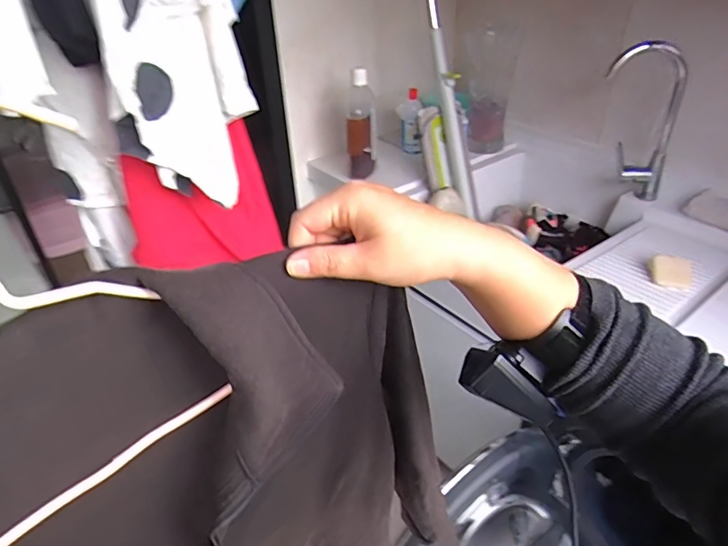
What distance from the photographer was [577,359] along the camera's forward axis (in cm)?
32.1

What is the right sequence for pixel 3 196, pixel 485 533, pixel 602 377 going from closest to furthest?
pixel 602 377 < pixel 485 533 < pixel 3 196

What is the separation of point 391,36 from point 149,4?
975 millimetres

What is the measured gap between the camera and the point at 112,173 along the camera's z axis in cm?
77.2

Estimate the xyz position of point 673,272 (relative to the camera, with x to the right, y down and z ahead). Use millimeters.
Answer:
(591, -2, 956)

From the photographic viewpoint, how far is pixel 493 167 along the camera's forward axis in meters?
1.54

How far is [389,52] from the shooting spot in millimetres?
1474

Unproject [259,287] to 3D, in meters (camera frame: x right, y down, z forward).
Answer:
(-0.063, 0.009, 0.303)

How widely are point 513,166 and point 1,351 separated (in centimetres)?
147.5

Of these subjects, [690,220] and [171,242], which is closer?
[171,242]

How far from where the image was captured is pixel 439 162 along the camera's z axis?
50.69 inches

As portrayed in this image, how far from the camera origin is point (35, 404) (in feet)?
0.85

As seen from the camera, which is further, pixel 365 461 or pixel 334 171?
pixel 334 171

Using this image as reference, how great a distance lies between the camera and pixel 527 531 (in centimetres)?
91.4

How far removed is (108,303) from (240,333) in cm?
6.9

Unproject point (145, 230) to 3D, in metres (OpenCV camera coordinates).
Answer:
(-0.343, -0.066, 0.786)

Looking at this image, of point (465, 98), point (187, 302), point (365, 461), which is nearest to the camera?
point (187, 302)

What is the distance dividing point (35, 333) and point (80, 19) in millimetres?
482

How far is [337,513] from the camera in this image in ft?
1.69

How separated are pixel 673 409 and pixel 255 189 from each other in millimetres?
684

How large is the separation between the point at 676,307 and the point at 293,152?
3.361 feet

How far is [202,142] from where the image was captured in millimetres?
698
